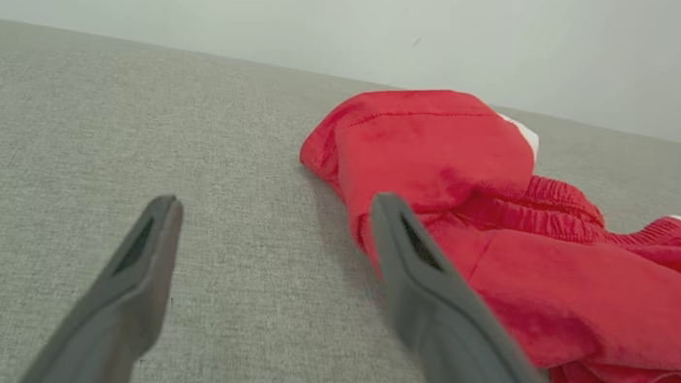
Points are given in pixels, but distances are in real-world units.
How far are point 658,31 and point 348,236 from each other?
2.339 feet

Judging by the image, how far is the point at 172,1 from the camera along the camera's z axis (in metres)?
0.572

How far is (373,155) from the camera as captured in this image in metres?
0.240

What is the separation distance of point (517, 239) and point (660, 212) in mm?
231

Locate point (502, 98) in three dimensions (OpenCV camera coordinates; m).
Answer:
(0.242, -0.143, 0.759)

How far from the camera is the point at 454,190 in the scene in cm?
24.0

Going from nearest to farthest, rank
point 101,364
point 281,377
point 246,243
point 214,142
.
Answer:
point 101,364 → point 281,377 → point 246,243 → point 214,142

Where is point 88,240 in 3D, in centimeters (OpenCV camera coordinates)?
(-11.3, 2.3, 20.3)

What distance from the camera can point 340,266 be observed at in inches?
9.45

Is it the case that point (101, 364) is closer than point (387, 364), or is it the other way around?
point (101, 364)

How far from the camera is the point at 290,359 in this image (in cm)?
19.6

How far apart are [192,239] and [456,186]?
0.128 metres

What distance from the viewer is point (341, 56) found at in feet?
2.193

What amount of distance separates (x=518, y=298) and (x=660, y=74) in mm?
754

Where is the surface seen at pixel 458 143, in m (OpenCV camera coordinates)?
(0.058, -0.025, 0.253)

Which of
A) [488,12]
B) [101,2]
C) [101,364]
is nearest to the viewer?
[101,364]

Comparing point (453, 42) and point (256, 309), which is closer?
point (256, 309)

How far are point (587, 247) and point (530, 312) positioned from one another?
0.048m

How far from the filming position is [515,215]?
0.838 feet

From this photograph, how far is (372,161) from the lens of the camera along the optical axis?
0.237 metres

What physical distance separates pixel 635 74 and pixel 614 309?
2.311 ft

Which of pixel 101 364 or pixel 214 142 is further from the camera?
pixel 214 142

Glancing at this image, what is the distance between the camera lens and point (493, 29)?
687 millimetres
